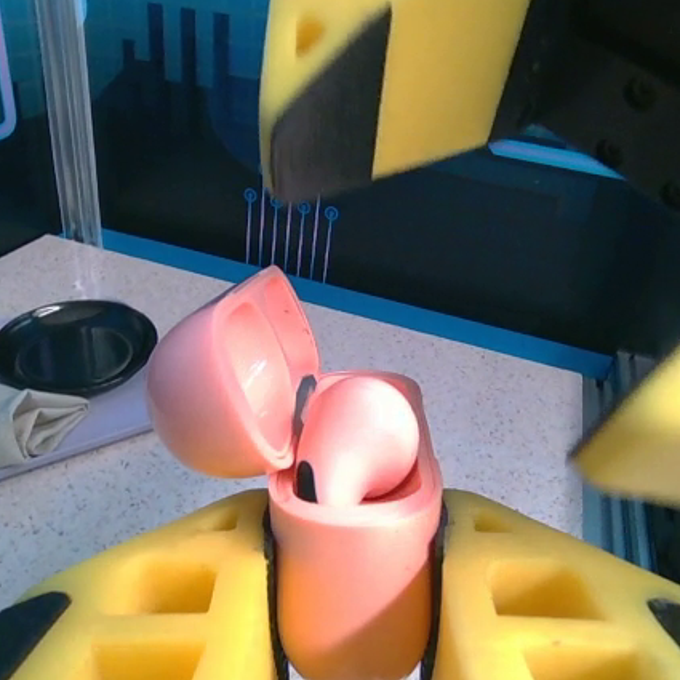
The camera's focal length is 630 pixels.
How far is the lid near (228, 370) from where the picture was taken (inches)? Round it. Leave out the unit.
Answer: 3
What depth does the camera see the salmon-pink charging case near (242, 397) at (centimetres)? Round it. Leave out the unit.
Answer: 7
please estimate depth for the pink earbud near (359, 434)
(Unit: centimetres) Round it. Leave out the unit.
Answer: 7
